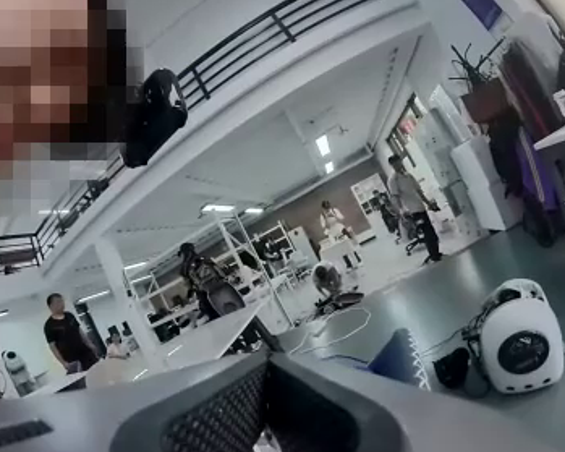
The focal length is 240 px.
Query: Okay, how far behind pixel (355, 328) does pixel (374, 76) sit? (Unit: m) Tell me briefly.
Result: Estimated 1.5 m.
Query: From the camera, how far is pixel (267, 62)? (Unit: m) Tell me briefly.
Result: It's roughly 2.4 m from the lens.
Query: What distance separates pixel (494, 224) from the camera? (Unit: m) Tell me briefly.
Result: It's about 2.1 m away.
